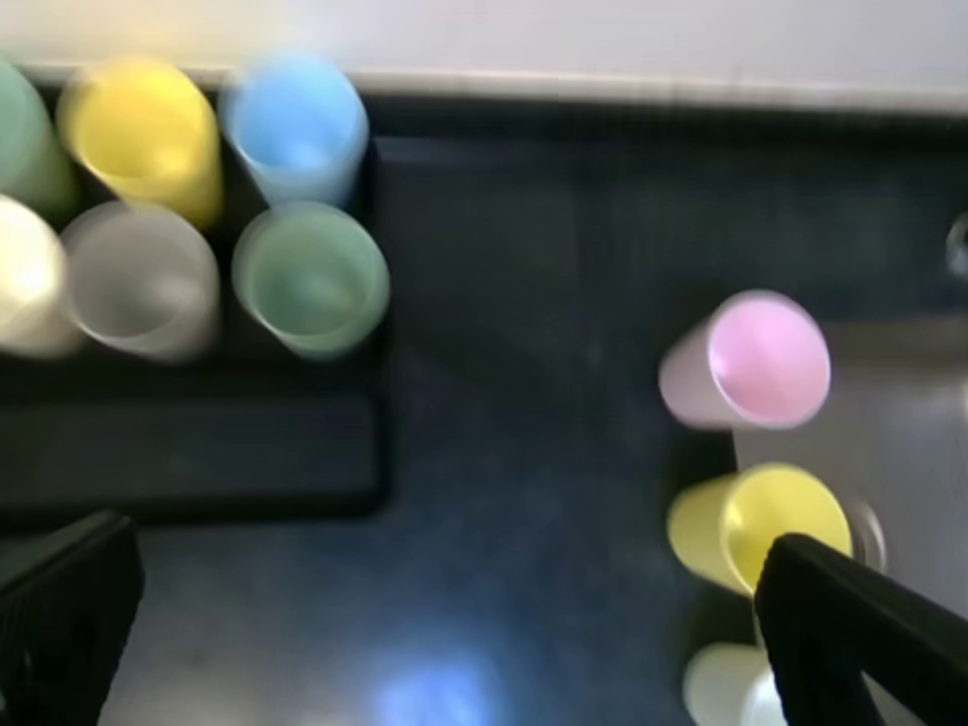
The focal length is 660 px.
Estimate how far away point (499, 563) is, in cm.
41.0
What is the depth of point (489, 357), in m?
0.437
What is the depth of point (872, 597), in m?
0.074
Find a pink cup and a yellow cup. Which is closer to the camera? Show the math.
Pink cup: pixel (745, 374), depth: about 41.2 cm
Yellow cup: pixel (745, 507), depth: about 36.3 cm
Comparison: 36.3 < 41.2
Closer to the camera: yellow cup
